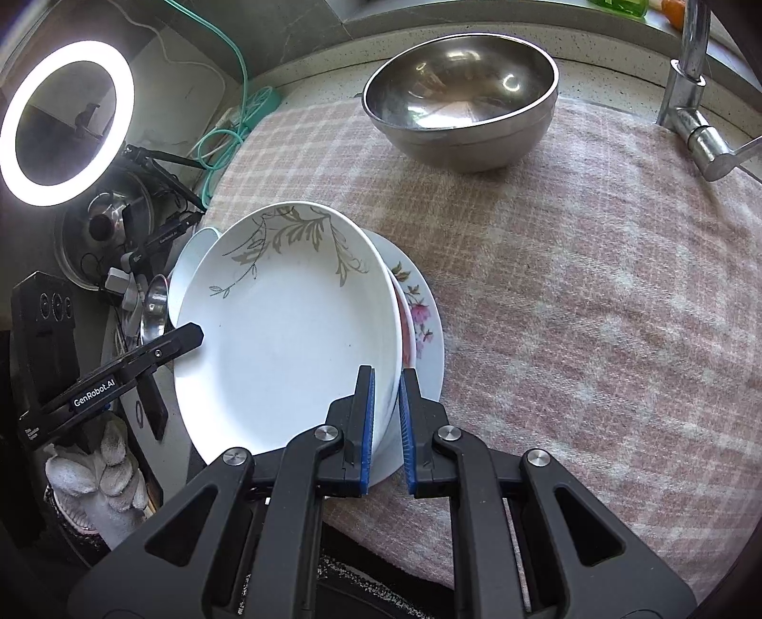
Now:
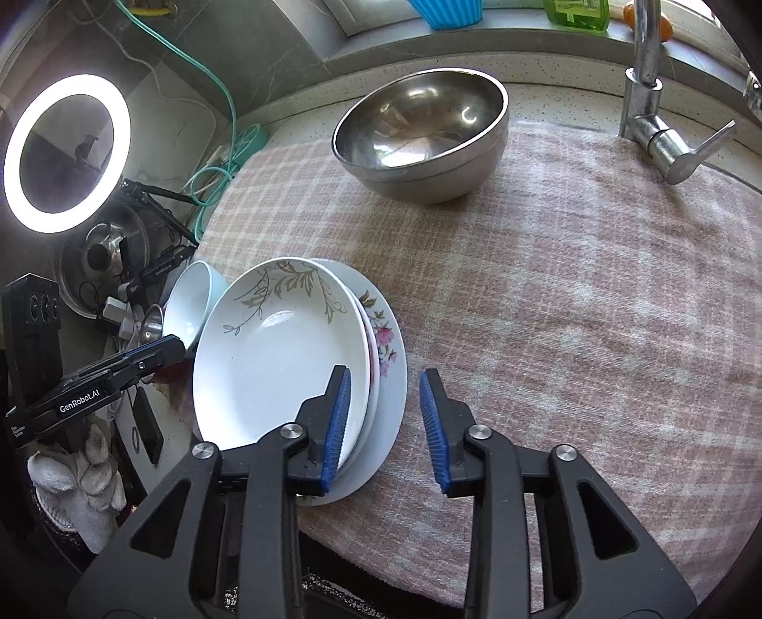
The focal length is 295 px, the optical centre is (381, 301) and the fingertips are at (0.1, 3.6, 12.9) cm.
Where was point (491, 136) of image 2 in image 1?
[541, 108]
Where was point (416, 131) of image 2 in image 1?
[454, 95]
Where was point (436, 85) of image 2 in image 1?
[477, 49]
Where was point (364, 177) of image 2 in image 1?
[398, 137]
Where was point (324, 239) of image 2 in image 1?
[347, 204]
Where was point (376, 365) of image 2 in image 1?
[413, 346]
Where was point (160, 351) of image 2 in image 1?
[177, 337]
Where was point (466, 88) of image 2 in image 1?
[510, 55]
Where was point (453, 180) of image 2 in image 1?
[495, 149]
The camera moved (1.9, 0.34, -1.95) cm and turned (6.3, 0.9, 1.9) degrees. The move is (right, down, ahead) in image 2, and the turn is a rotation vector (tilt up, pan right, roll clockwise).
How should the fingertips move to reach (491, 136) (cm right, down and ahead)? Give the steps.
In image 1: (541, 108)
Lens distortion: too large to triangulate
Depth by eye ~ 15.8 cm
Right of the camera ~ 7.1 cm
Down from the camera ~ -10.6 cm
Offset = (right, down, depth) - fingertips = (7.1, -10.6, 15.8) - (0.1, 3.6, 12.9) = (7.0, -14.2, 2.9) cm
Is that point where the fingertips would close? no
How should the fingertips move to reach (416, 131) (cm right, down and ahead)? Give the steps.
In image 1: (454, 95)
Lens distortion: too large to triangulate
Depth by eye ~ 23.0 cm
Right of the camera ~ 3.2 cm
Down from the camera ~ -15.1 cm
Offset = (right, down, depth) - fingertips = (3.2, -15.1, 23.0) - (0.1, 3.6, 12.9) = (3.1, -18.7, 10.1) cm
Is that point where the fingertips would close? no
